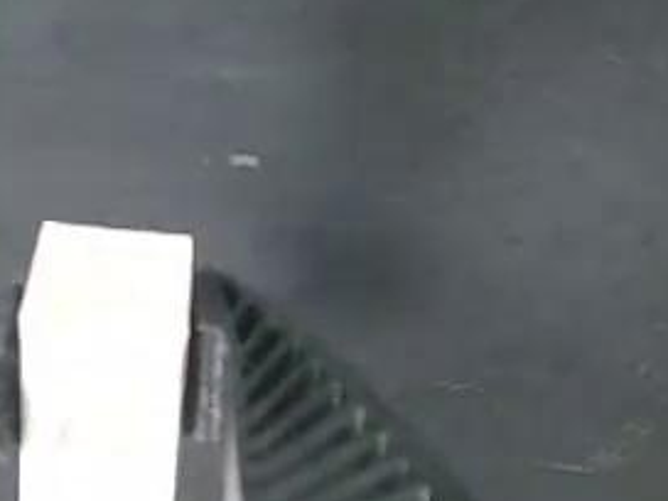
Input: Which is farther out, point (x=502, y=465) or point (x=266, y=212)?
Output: It's point (x=502, y=465).
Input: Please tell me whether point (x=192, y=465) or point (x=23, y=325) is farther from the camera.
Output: point (x=192, y=465)
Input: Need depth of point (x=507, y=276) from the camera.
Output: I'd say 18.0 centimetres.
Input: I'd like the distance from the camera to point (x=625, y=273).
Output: It's 18.2 centimetres away.
